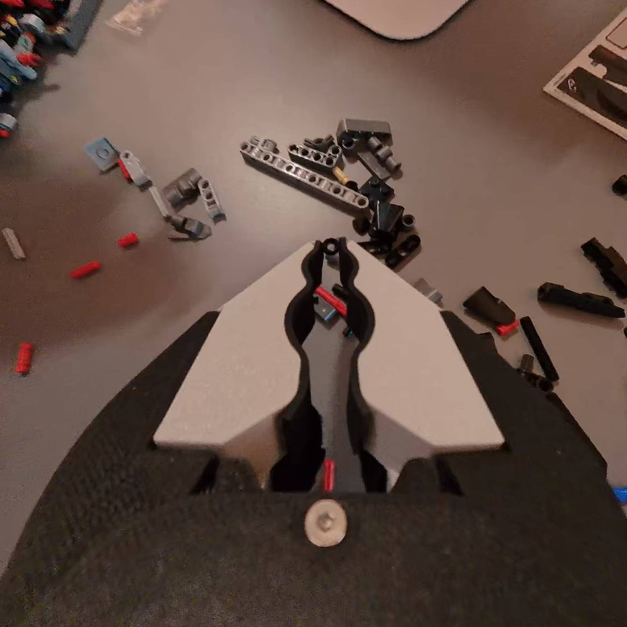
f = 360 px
closer to camera (the point at column 318, row 110 vs the point at column 68, row 69): The point at column 318, row 110.
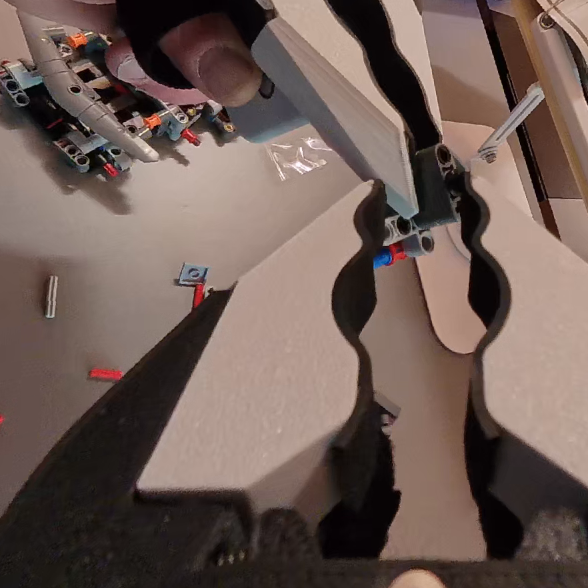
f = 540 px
closer to camera (the point at column 271, row 501 vs the point at column 9, row 498): The point at column 271, row 501.
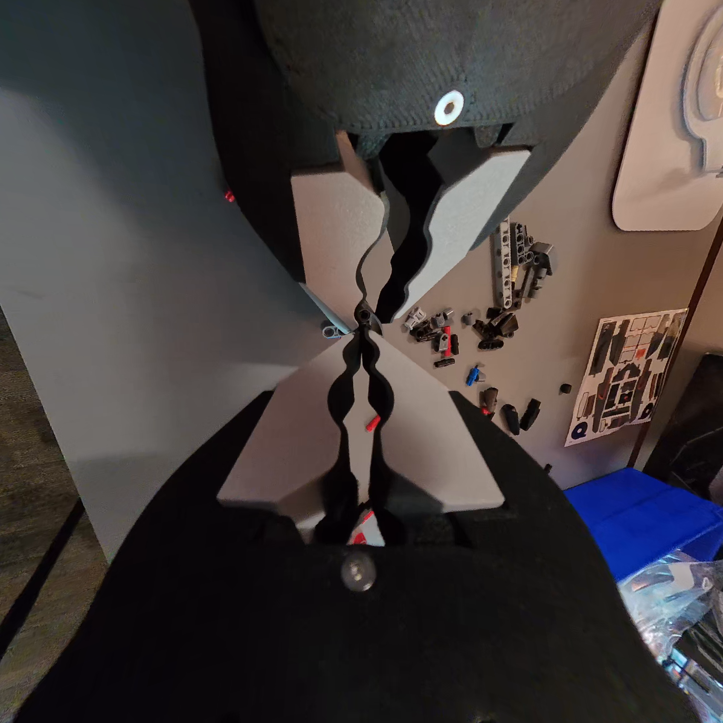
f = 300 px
closer to camera (the point at column 687, row 540 vs the point at column 67, row 404): The point at column 67, row 404.
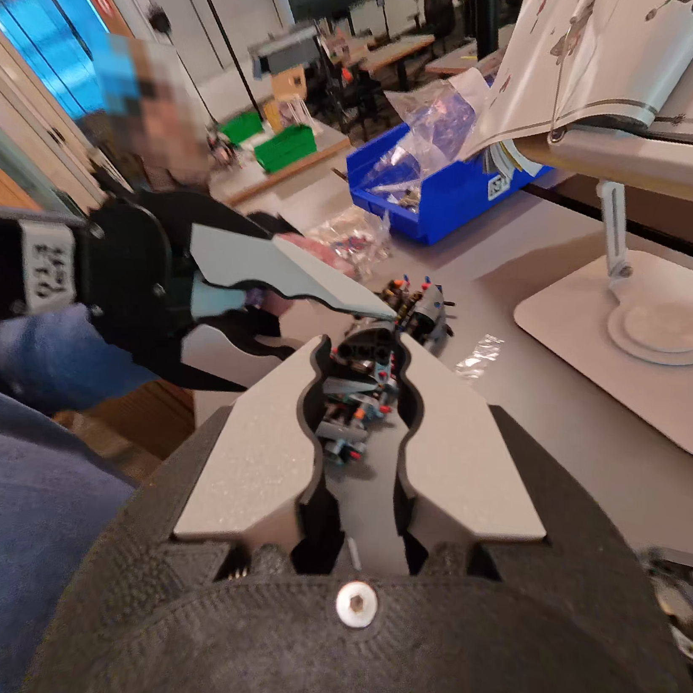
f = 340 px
closer to camera (the point at column 216, row 674 vs the point at column 434, row 162): The point at column 216, row 674.
